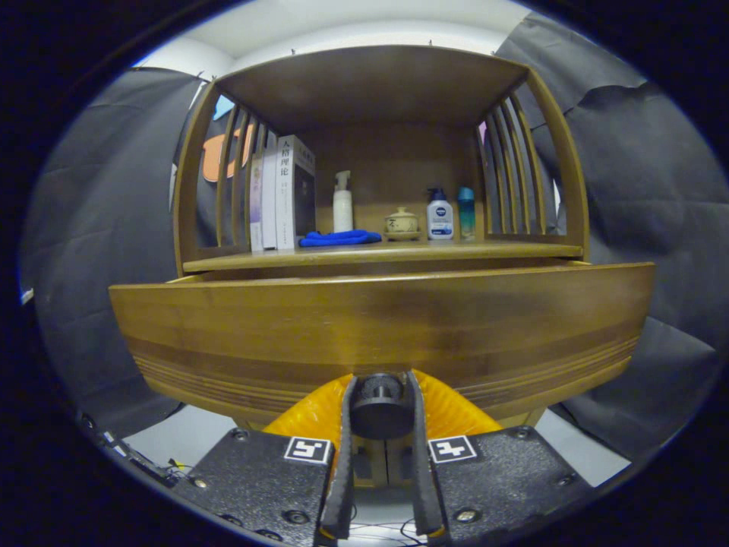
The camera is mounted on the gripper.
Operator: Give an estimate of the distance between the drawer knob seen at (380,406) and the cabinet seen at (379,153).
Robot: 67.1 cm
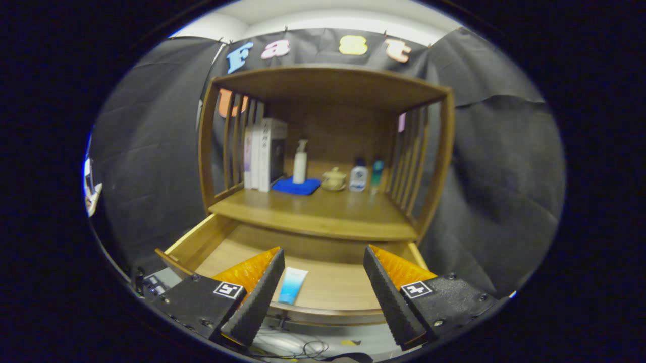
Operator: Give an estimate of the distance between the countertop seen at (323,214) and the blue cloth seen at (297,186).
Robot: 19.7 cm
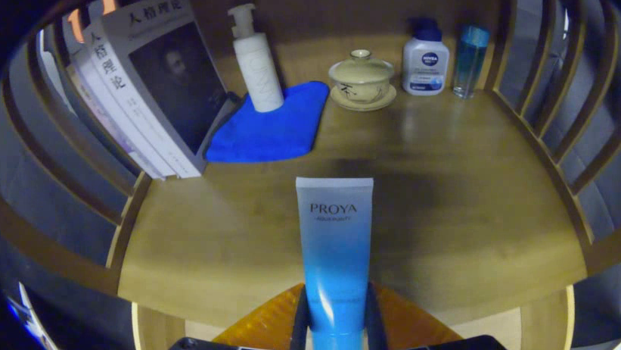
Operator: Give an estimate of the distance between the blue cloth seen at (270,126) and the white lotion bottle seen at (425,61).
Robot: 21.8 cm
